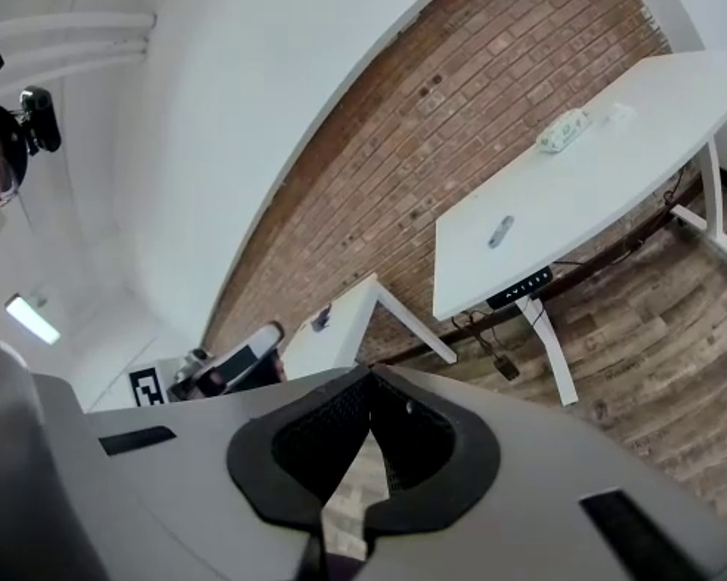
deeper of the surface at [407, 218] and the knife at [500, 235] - The surface at [407, 218]
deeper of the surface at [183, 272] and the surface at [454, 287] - The surface at [183, 272]
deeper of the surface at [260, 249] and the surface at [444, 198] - The surface at [260, 249]
